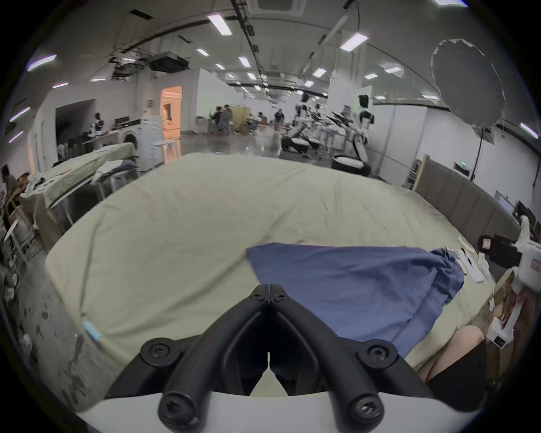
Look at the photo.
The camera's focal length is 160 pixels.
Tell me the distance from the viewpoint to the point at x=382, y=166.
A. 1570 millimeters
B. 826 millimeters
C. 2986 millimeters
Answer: C
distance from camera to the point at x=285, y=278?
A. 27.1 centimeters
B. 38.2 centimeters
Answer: A
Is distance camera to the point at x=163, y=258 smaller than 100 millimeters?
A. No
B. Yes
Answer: A
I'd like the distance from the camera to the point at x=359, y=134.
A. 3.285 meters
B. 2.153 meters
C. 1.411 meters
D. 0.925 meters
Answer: B
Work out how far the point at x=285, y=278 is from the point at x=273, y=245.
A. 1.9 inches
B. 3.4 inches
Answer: B
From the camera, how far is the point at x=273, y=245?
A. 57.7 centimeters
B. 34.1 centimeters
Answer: B
